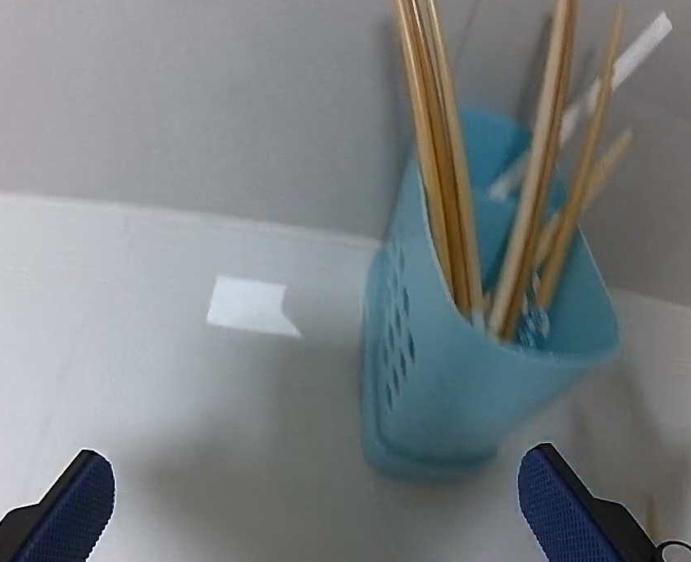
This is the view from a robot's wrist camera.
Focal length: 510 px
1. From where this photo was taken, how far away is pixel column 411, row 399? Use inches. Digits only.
7.6
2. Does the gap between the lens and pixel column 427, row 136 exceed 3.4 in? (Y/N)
Y
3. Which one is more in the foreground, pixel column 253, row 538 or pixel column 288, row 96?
pixel column 253, row 538
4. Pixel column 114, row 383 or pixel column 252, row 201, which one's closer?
pixel column 114, row 383
